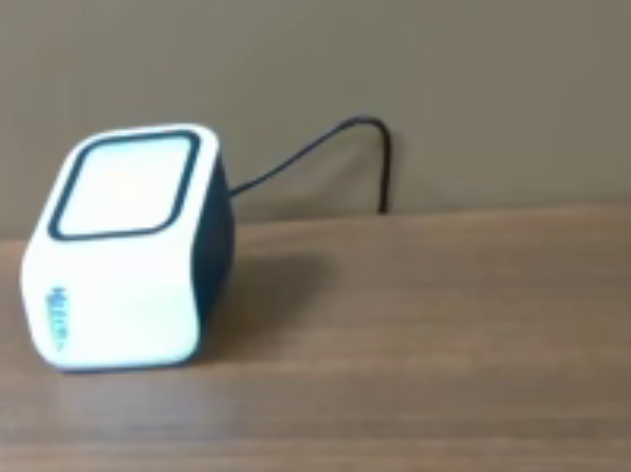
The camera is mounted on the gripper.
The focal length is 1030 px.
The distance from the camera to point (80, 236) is 20.7 in.
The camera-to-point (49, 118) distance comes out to 26.8 in.
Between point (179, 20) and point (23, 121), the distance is 5.2 in.
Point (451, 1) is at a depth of 22.9 in.
